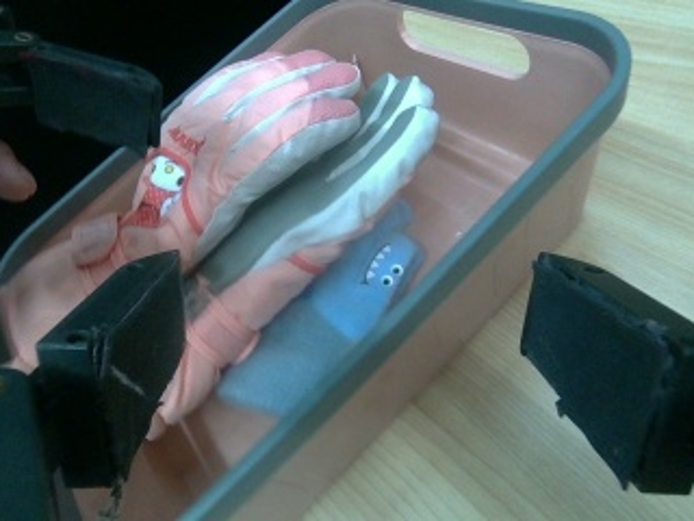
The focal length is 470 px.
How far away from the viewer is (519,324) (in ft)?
0.740

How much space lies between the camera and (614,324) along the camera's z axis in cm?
7.8

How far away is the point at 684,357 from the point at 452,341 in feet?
0.474

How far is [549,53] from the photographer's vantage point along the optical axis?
206 millimetres

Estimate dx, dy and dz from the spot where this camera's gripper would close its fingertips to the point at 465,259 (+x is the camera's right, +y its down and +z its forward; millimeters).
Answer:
(38, -7, 42)

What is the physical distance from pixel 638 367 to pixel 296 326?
165 mm

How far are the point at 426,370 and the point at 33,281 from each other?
199 mm

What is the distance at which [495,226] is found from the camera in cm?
15.8

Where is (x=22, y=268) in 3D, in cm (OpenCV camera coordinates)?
(-17.5, 0.4, 24.0)

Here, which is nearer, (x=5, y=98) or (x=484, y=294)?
(x=5, y=98)

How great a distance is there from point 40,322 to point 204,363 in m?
0.087

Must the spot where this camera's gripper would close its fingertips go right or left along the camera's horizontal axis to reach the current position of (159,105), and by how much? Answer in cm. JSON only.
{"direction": "left", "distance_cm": 5.7}

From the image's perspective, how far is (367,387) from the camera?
172 millimetres

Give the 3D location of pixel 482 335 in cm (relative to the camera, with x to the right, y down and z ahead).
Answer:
(6.3, 3.5, 22.8)

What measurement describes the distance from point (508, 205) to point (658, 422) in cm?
9.6

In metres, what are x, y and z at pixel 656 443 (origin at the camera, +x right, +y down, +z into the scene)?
(0.044, 0.027, 0.072)

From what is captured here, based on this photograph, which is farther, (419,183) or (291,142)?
(419,183)

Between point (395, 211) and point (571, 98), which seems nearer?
point (571, 98)

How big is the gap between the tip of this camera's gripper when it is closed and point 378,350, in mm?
43

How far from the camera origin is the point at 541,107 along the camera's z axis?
0.766 ft

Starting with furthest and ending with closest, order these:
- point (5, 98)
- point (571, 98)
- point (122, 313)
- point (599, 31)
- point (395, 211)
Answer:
point (395, 211)
point (571, 98)
point (599, 31)
point (5, 98)
point (122, 313)

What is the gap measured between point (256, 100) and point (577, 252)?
166 mm

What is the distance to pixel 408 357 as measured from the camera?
0.183 meters

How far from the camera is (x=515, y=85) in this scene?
23.6cm

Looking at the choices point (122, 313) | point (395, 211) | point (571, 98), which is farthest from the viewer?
point (395, 211)

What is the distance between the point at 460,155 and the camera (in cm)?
28.5

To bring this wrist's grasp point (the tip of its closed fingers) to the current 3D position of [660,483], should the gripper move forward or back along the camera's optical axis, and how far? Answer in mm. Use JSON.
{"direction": "back", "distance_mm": 39}
